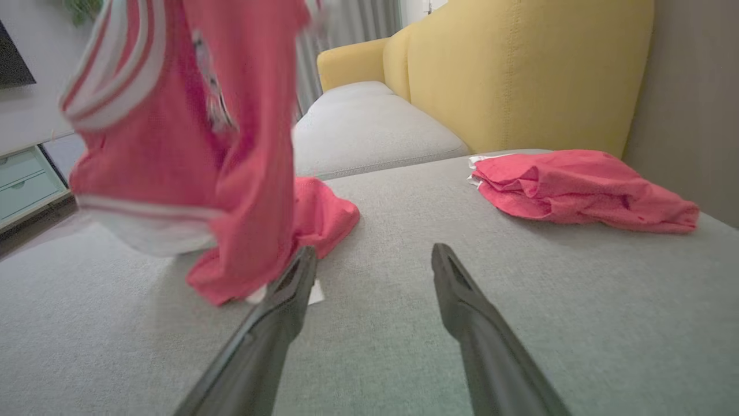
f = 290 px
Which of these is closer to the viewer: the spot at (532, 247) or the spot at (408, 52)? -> The spot at (532, 247)
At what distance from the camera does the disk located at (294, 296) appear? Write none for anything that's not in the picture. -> none
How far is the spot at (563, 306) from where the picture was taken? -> 197 millimeters
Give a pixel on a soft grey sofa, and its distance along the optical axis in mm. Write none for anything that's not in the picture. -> (404, 323), 204 millimeters
